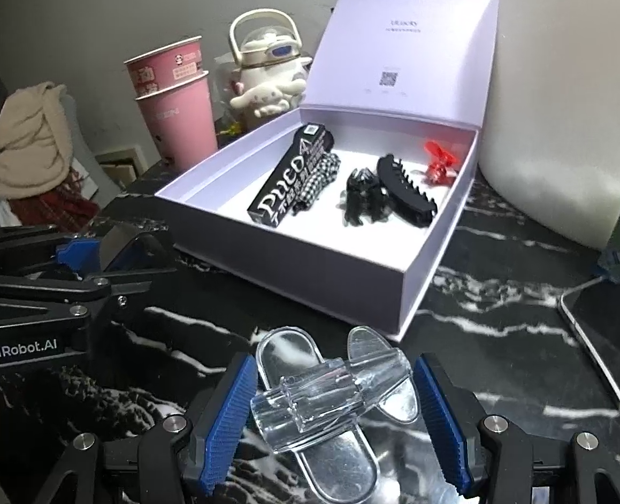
pixel of the QR code: (388, 78)
distance from pixel (292, 177) to pixel (85, 82) (inches): 41.3
the black carton camera range (inches): 11.2
